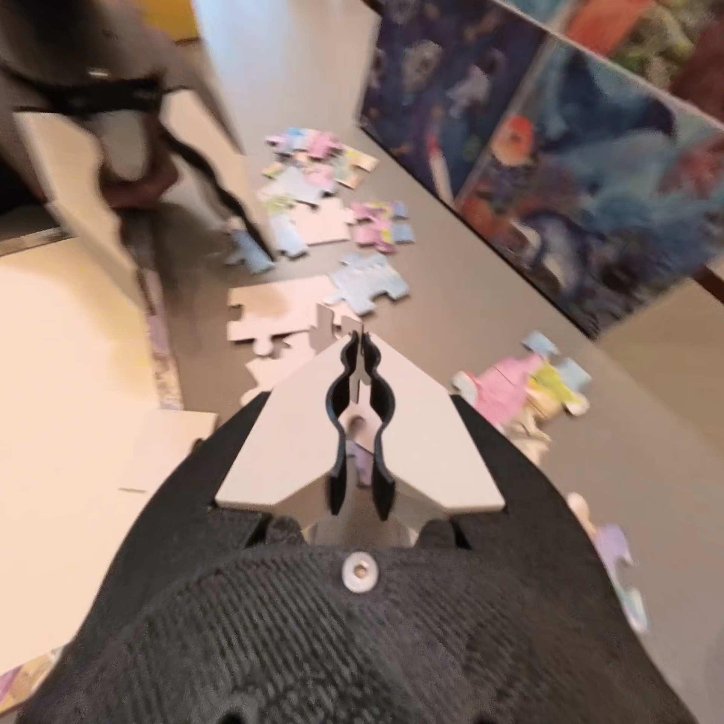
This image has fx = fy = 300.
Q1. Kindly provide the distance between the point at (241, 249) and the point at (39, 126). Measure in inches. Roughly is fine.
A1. 5 in

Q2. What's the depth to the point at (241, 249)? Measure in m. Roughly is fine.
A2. 0.24 m

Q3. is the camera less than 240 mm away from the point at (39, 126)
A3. yes

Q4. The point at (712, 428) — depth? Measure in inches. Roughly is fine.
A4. 8 in

